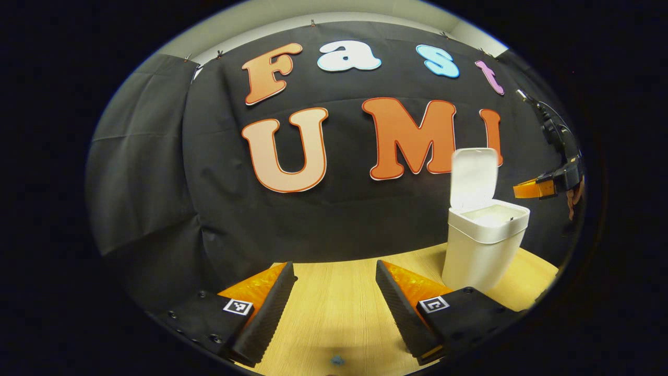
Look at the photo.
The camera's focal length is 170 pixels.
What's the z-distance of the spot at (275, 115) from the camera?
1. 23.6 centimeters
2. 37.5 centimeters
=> 2.
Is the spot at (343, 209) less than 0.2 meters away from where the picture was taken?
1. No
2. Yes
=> 1.
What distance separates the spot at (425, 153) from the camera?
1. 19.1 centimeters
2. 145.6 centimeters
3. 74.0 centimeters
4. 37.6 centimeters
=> 4.
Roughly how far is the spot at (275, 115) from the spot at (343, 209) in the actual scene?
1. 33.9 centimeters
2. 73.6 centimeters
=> 1.
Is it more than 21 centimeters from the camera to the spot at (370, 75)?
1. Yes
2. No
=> 1.
